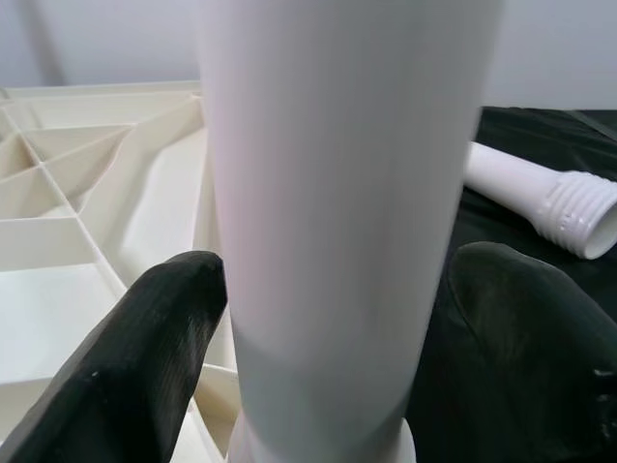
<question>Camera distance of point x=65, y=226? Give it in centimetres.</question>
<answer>It's about 24.6 centimeters away.</answer>
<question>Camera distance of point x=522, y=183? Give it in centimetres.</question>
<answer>It's about 26.8 centimeters away.</answer>
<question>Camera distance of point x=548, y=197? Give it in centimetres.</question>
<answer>It's about 24.6 centimeters away.</answer>
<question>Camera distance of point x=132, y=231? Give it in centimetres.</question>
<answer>It's about 26.9 centimeters away.</answer>
